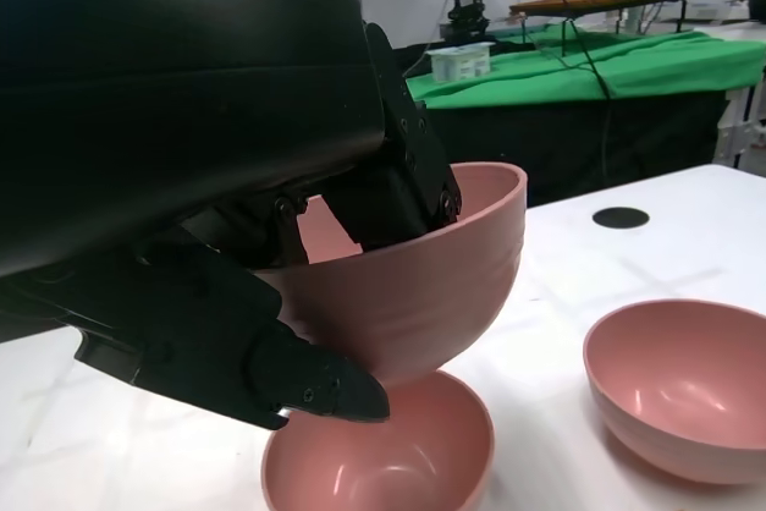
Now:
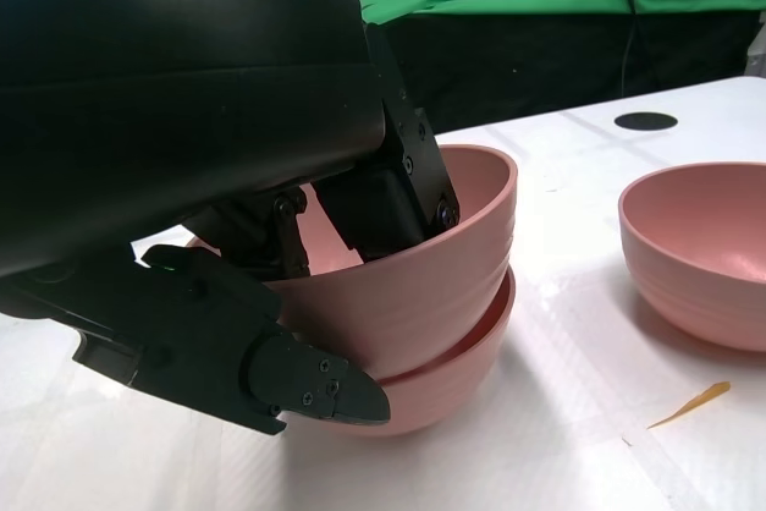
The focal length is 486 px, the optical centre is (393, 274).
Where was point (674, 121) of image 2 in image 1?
[647, 217]
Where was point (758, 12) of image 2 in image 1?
[723, 92]
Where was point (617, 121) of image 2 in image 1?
[594, 218]
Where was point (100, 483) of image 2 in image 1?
out of view
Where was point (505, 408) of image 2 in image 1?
out of view
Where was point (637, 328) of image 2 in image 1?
[607, 452]
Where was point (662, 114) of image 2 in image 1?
[636, 209]
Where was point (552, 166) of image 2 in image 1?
[536, 269]
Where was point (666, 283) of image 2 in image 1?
[624, 425]
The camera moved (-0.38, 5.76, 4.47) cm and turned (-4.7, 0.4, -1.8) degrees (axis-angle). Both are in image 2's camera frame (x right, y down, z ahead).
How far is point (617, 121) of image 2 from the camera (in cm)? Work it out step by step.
Same point in image 1: (594, 218)
Lens distortion: small
With the camera's turn undone = (594, 218) rotated by (4.7, -0.4, 1.8) degrees = (595, 184)
Shift in y = 184 - 121 = 63 px
Pixels from centre = 184 - 274 = -90 px
Depth = (focal length * move down - pixels from centre * move ahead) / shift = (486 * 5.76 - (-90) * 4.47) / 63 = (2799.36 - (-402.3)) / 63 = 3201.66 / 63 = 50.8 cm
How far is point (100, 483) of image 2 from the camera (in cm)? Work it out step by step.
Same point in image 1: out of view, so can't triangulate
Estimated depth: about 20.9 cm
